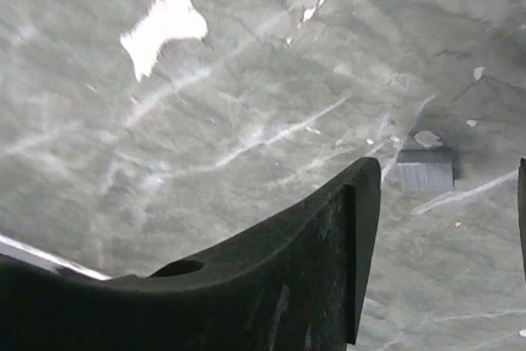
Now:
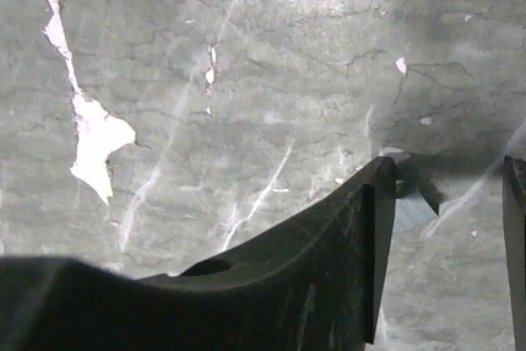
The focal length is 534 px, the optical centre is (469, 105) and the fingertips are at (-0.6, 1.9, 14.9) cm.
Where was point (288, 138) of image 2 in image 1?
[346, 91]
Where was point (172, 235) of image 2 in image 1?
[185, 130]
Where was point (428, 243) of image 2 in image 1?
[415, 218]
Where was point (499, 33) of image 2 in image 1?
out of view
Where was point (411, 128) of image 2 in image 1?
[456, 123]
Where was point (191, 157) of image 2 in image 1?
[247, 72]
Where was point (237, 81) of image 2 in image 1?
[330, 27]
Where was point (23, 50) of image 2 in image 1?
out of view
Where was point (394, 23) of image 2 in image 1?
[492, 39]
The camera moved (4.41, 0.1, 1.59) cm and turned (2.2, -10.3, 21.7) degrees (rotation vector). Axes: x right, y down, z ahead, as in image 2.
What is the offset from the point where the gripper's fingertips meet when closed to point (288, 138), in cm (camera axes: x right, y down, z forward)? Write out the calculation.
Match in image 1: (346, 91)
Lens distortion: small
Corrected for the turn = (346, 91) rotated by (-2.2, 10.3, -21.7) degrees = (449, 139)
Parallax in x = 449 - 288 = 161 px
Pixels from centre = 449 - 469 = -20 px
Depth = (focal length × move right - pixels from centre × move ahead) / parallax = (534 × 4.41 - (-20) × 1.59) / 161 = (2354.94 - (-31.8)) / 161 = 2386.74 / 161 = 14.8 cm
Right of the camera = (x - centre x) × depth / focal length = (288 - 469) × 14.8 / 534 = -5.0 cm
Down from the camera = (y - centre y) × depth / focal length = (138 - 105) × 14.8 / 534 = 0.9 cm
Offset = (right, down, depth) - fingertips = (-5.0, 0.9, 14.8) - (-0.6, 1.9, 14.9) = (-4.4, -1.0, -0.1) cm
Between the fingers? maybe
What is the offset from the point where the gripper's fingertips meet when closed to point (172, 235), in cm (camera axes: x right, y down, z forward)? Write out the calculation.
Match in image 1: (185, 130)
Lens distortion: small
Corrected for the turn = (185, 130) rotated by (-2.2, 10.3, -21.7) degrees = (326, 227)
Parallax in x = 326 - 172 = 154 px
Pixels from centre = 326 - 469 = -143 px
Depth = (focal length × move right - pixels from centre × move ahead) / parallax = (534 × 4.41 - (-143) × 1.59) / 154 = (2354.94 - (-227.37)) / 154 = 2582.31 / 154 = 16.8 cm
Right of the camera ≈ -9.5 cm
Down from the camera ≈ 4.1 cm
Offset = (right, down, depth) - fingertips = (-9.5, 4.1, 16.8) - (-0.6, 1.9, 14.9) = (-8.9, 2.2, 1.9) cm
Between the fingers? no
